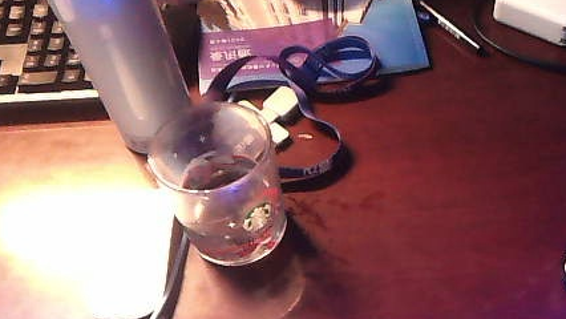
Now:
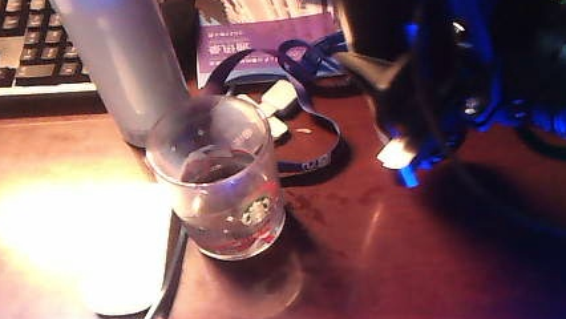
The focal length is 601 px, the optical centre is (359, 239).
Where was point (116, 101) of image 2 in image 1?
[118, 108]
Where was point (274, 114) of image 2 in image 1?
[275, 121]
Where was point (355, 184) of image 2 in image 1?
[355, 190]
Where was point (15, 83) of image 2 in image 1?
[18, 90]
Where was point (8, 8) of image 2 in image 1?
[11, 16]
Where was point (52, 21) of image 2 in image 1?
[55, 29]
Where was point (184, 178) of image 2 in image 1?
[185, 185]
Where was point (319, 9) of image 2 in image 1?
[320, 16]
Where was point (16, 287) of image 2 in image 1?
[19, 293]
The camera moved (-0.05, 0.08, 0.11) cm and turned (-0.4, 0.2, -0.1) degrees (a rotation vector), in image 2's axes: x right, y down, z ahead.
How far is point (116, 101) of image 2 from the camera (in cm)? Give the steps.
In image 1: (118, 108)
Lens distortion: small
Corrected for the turn = (118, 108) rotated by (0.4, -0.2, 0.1) degrees = (115, 103)
Disparity in y = 103 - 101 = 2 px, too small to triangulate
Depth ≈ 46.8 cm
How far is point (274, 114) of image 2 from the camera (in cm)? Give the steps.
In image 1: (275, 121)
Lens distortion: small
Corrected for the turn = (275, 121) rotated by (0.4, -0.2, 0.1) degrees = (273, 116)
Disparity in y = 116 - 114 = 2 px, too small to triangulate
Depth ≈ 52.0 cm
